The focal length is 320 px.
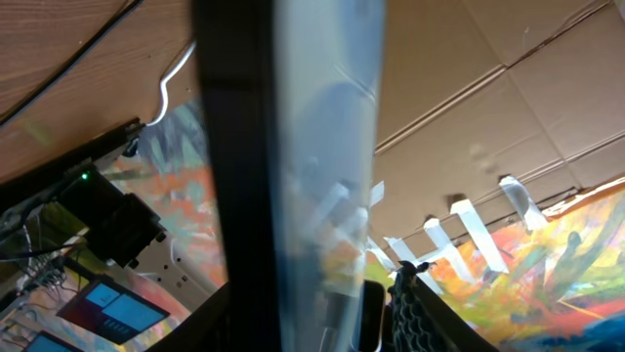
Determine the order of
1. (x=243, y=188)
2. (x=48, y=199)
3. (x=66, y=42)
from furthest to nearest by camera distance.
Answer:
(x=48, y=199)
(x=66, y=42)
(x=243, y=188)

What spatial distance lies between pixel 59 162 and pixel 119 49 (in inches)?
7.73

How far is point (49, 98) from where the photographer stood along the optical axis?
28.7 centimetres

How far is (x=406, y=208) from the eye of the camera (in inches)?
40.04

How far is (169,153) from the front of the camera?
44.01 inches

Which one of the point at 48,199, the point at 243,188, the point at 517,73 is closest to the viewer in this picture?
the point at 243,188

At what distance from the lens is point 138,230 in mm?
414

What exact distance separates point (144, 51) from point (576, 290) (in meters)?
1.339

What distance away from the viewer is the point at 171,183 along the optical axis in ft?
3.885

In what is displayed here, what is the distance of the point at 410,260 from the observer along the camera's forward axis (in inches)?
44.20

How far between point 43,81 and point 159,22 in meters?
0.123

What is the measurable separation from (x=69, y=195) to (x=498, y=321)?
1362mm

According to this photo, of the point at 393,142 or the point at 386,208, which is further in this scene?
the point at 386,208

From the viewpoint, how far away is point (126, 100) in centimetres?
43.4

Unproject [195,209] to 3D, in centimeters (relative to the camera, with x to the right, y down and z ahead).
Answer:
(-45.5, 12.8, 122.7)

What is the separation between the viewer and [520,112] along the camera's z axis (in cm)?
79.8

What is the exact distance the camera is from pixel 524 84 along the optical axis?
0.764 m

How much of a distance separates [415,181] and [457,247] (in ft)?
0.961

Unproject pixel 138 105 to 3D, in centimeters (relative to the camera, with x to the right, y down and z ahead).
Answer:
(-27.1, -11.0, 48.7)

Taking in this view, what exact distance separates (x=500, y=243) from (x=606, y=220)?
27.3 centimetres

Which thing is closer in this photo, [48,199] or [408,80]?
[48,199]

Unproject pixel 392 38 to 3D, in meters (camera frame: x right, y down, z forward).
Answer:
(0.191, -0.336, 0.771)

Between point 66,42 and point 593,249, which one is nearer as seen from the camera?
point 66,42
